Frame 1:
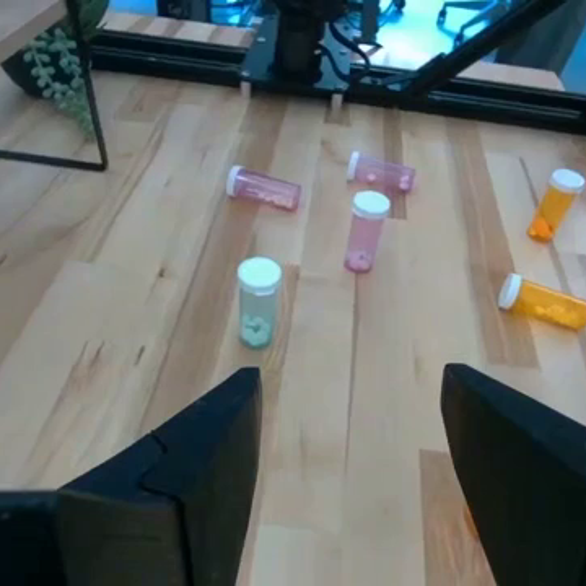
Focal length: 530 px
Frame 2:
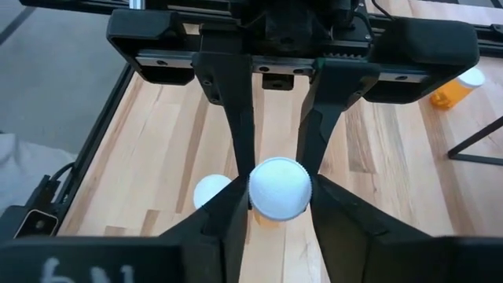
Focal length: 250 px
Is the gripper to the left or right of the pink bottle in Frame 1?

Right

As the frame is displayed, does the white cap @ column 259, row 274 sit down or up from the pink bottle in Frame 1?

Down

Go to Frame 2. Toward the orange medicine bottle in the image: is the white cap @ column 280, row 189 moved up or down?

Up

